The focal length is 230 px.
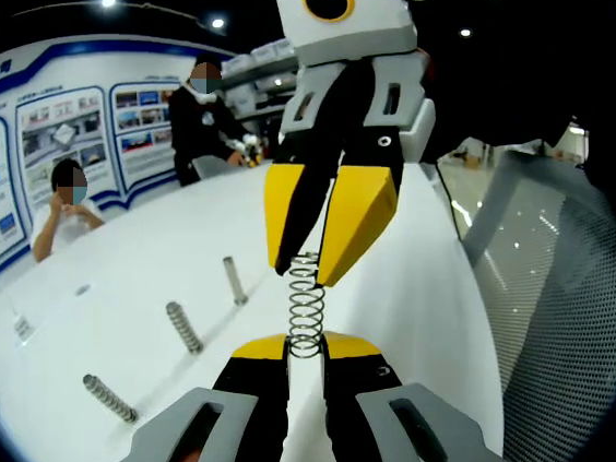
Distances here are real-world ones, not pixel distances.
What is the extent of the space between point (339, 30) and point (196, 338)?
0.259 m

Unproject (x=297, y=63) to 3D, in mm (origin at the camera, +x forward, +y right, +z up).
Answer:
(2109, -98, 1867)

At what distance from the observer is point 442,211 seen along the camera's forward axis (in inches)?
16.48

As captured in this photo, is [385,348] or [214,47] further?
[214,47]

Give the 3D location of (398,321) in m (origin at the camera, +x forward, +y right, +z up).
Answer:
(0.197, 0.086, -0.086)

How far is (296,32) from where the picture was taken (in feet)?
0.323

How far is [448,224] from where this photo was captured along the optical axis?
0.364 metres

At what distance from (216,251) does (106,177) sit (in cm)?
201.5

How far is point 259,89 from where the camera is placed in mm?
3438

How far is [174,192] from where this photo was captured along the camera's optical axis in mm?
1039

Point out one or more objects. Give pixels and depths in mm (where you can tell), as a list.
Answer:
- spring (305, 311)
- white bench (403, 286): 242 mm

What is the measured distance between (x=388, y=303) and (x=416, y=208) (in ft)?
0.976

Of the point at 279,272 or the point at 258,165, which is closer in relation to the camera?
the point at 279,272

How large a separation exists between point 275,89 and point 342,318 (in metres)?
4.328

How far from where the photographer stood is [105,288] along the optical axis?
28.0 centimetres

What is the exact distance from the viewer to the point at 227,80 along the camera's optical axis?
232.6cm

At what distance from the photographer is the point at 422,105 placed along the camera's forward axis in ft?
0.278

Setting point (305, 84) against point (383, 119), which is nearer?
point (383, 119)
